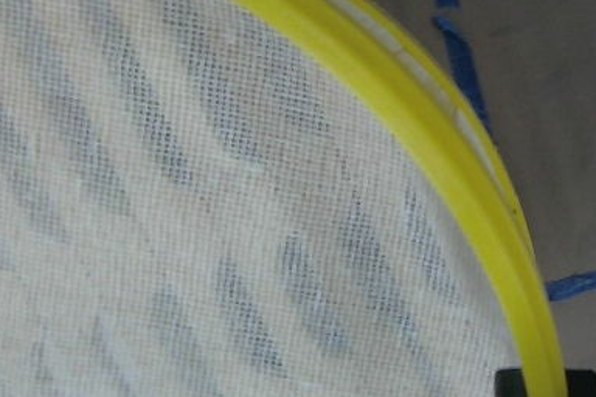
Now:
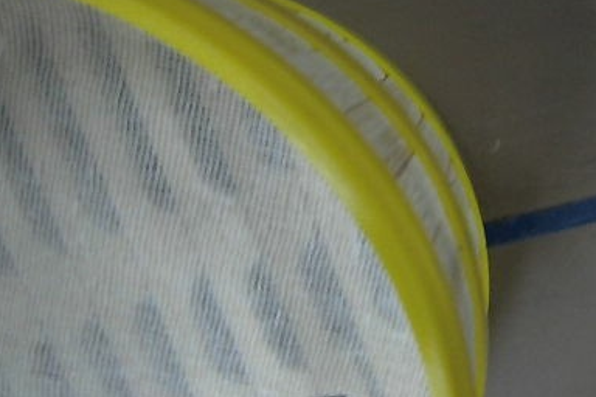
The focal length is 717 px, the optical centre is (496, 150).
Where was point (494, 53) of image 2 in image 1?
hidden
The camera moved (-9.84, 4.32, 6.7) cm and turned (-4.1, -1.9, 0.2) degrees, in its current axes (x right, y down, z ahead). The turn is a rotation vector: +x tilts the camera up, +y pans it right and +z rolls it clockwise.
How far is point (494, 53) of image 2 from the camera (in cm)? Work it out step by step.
Match in image 1: hidden, so can't triangulate
Depth by eye ≈ 25.8 cm
